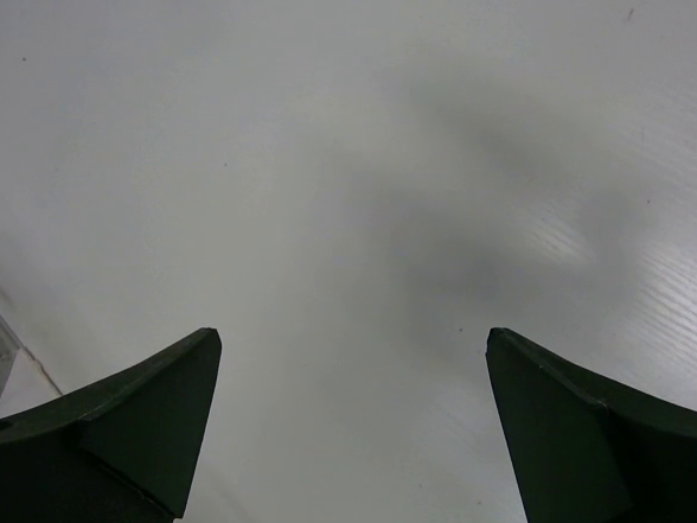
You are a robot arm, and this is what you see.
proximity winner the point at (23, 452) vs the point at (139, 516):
the point at (23, 452)
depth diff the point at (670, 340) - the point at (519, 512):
-4.2 centimeters
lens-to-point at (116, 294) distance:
46.3 centimeters
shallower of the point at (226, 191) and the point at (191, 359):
the point at (191, 359)
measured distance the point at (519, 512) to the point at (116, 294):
40.1 centimeters
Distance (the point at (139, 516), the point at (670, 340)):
27.0 centimeters
